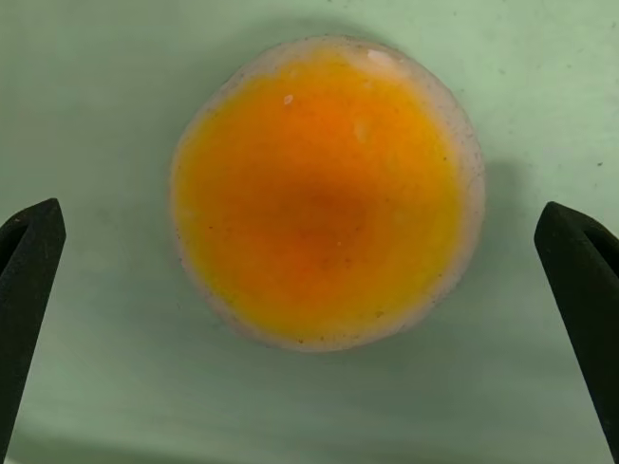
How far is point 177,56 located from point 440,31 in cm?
5.9

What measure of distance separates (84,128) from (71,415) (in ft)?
0.26

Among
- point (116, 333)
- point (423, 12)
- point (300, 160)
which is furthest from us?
point (116, 333)

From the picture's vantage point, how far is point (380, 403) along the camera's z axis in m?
0.16

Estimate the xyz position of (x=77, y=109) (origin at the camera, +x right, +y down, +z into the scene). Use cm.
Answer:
(-5.7, -3.0, 14.6)

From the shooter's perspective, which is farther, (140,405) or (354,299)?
(140,405)

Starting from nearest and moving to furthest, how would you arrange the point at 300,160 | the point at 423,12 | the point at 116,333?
the point at 300,160, the point at 423,12, the point at 116,333

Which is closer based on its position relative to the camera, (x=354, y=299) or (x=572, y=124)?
(x=354, y=299)

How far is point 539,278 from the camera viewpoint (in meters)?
0.15

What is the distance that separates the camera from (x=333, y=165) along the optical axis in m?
0.11

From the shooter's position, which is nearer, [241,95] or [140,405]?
[241,95]

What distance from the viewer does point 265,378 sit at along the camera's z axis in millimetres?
157

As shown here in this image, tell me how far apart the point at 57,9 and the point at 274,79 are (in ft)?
0.21

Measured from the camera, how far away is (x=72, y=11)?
14.1 cm

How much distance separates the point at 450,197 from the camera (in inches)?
4.56

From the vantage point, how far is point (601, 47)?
0.14 m

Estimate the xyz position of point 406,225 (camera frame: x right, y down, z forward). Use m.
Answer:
(0.017, -0.001, 0.115)

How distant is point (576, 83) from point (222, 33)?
7.7cm

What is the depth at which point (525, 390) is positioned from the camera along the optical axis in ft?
0.50

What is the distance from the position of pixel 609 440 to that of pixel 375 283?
0.04 metres

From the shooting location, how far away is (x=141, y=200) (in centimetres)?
15.0

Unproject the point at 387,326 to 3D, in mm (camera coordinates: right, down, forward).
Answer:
(15, 19, 124)
